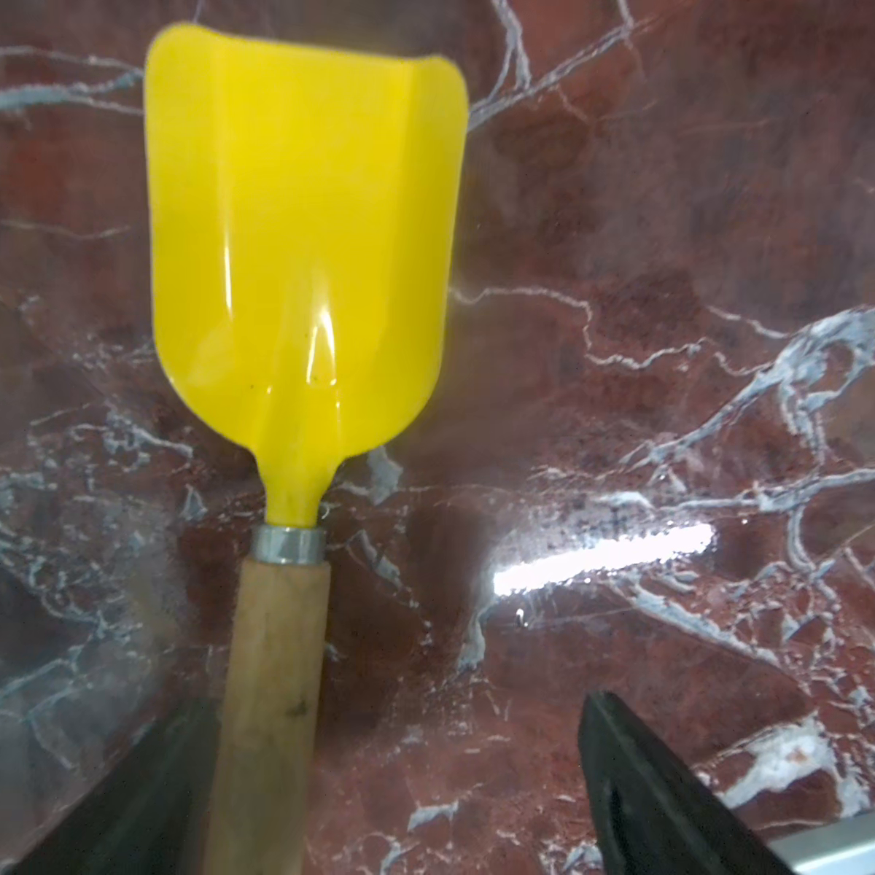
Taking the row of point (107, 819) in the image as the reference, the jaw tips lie above it.
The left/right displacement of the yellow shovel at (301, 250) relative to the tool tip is 2 centimeters to the left.
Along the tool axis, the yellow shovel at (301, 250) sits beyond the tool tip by 6 centimeters.
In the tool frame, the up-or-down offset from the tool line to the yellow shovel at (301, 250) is 7 centimeters up.
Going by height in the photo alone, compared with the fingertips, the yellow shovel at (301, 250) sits higher.
